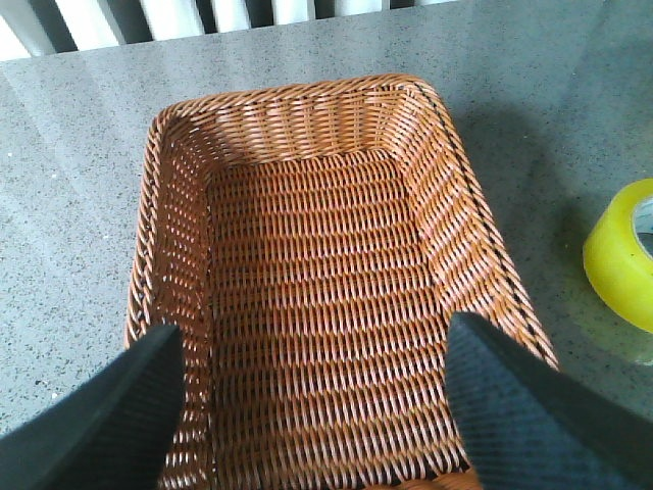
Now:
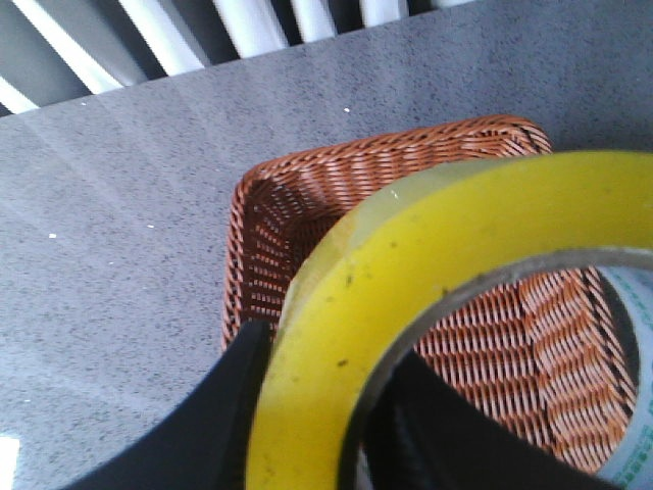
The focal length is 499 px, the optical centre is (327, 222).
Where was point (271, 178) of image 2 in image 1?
[189, 116]
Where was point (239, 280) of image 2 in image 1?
[155, 196]
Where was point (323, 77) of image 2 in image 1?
[239, 59]
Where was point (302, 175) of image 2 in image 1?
[219, 117]
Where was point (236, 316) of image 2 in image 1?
[151, 226]
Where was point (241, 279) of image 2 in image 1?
[157, 196]
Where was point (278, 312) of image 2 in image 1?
[192, 238]
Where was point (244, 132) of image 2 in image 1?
[159, 98]
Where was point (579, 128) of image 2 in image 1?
[458, 106]
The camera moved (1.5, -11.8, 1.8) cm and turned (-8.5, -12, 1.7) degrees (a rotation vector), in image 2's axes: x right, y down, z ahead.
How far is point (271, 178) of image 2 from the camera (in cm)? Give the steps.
In image 1: (189, 116)
Lens distortion: small
With the camera's turn undone = (189, 116) rotated by (8.5, 12, -1.7) degrees = (289, 43)
Parallax in y = 43 − 178 = -135 px
Pixels from centre = 43 − 222 = -179 px
Depth = (focal length × move down − pixels from centre × move ahead) ÷ parallax = (499 × (-11.8) − (-179) × 1.8) ÷ (-135) = (-5888.2 − (-322.2)) ÷ (-135) = -5566 ÷ (-135) = 41.2 cm
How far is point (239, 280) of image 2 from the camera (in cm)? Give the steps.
In image 1: (155, 196)
Lens distortion: small
With the camera's turn undone = (155, 196) rotated by (8.5, 12, -1.7) degrees = (262, 127)
Parallax in y = 127 − 280 = -153 px
Pixels from centre = 127 − 222 = -95 px
Depth = (focal length × move down − pixels from centre × move ahead) ÷ parallax = (499 × (-11.8) − (-95) × 1.8) ÷ (-153) = (-5888.2 − (-171)) ÷ (-153) = -5717.2 ÷ (-153) = 37.4 cm
